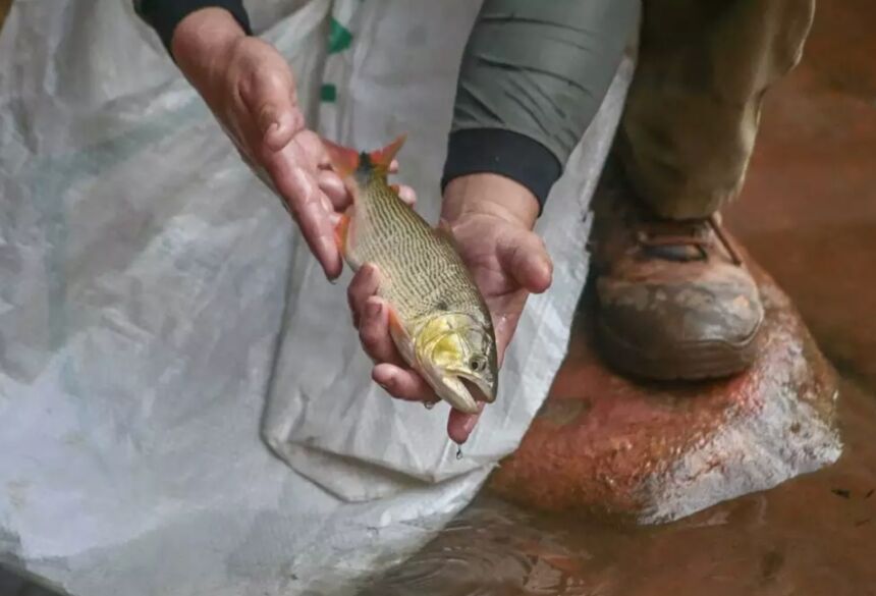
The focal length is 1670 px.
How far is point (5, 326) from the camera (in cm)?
136.5
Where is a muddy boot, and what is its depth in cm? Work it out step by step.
Location: (670, 293)
Edge pixels: (597, 194), (731, 373)
Size in pixels = sqrt((731 - 597)^2 + (373 - 194)^2) = 224 px
Real size: about 18.7 cm
Depth = focal length * real size / size in pixels = 1670 * 18.7 / 224 = 139.4 cm
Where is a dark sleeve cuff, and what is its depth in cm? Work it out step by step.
Location: (502, 159)
Edge pixels: (447, 147), (561, 172)
Size in pixels = sqrt((561 - 447)^2 + (172 - 147)^2) = 117 px
Real size: about 8.0 cm
Depth = focal length * real size / size in pixels = 1670 * 8.0 / 117 = 114.2 cm
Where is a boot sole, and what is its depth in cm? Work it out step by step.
Location: (678, 358)
Edge pixels: (603, 356), (756, 358)
Size in pixels = sqrt((756 - 603)^2 + (358 - 356)^2) = 153 px
Real size: about 12.5 cm
Depth = focal length * real size / size in pixels = 1670 * 12.5 / 153 = 136.4 cm
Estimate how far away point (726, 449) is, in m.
1.335
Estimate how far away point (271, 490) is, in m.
1.311
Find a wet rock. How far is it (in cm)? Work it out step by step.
Location: (678, 430)
Edge pixels: (492, 476), (834, 390)
Size in pixels = sqrt((834 - 492)^2 + (476 - 390)^2) = 353 px
Real size: about 28.5 cm
Depth = focal length * real size / size in pixels = 1670 * 28.5 / 353 = 134.8 cm
